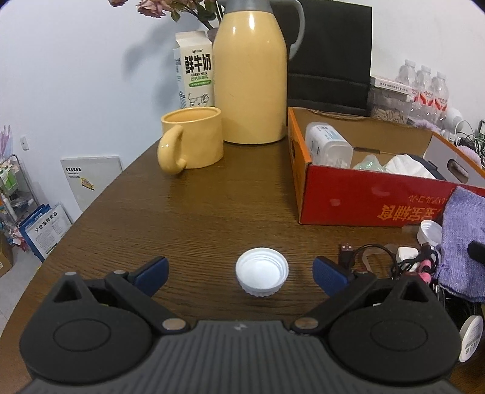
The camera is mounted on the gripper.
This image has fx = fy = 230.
Is there more horizontal room between the box at [332, 196] and the right edge of the photo than between it and the left edge? no
If the white bottle cap at [261, 268] were used as a stand-in for the size of the yellow mug, would that underestimate or overestimate the size of the yellow mug? underestimate
If both were moved onto an empty tray, which would take up more of its surface, the white bottle cap at [261, 268] or the yellow mug? the yellow mug
